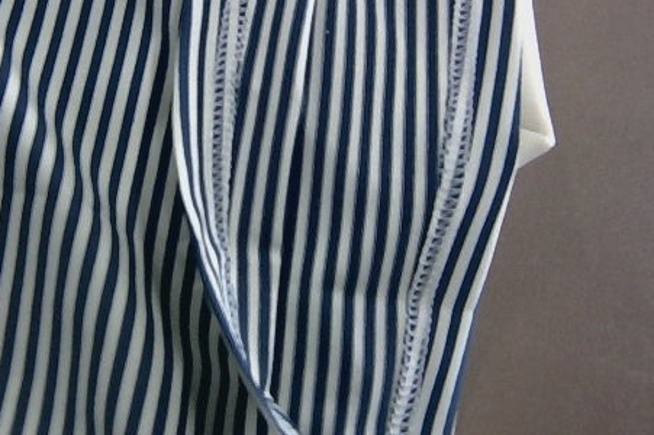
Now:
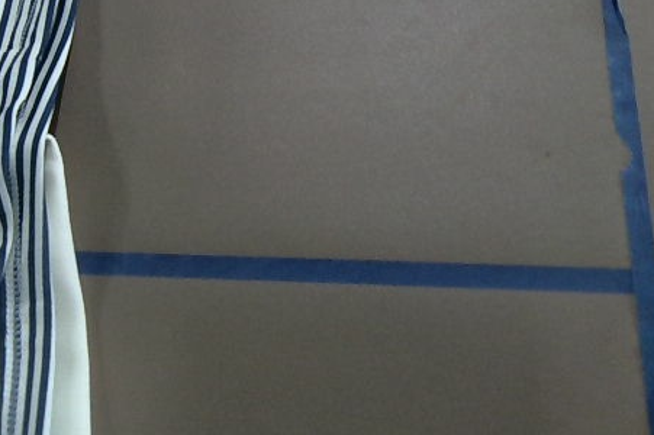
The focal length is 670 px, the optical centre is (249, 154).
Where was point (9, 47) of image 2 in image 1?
out of view
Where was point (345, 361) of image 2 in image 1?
out of view
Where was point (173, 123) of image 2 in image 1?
out of view
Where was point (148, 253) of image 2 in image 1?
out of view
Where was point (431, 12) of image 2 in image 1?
out of view
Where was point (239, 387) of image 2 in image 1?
out of view
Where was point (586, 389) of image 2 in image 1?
out of view
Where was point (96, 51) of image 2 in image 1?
out of view
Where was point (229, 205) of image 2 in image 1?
out of view
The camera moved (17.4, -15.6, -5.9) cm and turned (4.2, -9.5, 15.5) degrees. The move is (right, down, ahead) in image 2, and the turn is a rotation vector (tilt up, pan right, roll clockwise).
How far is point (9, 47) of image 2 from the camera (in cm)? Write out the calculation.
In image 1: out of view, so can't triangulate
Depth by eye ≈ 30.3 cm
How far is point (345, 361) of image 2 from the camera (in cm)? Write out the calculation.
In image 1: out of view, so can't triangulate
Depth by eye ≈ 26.4 cm
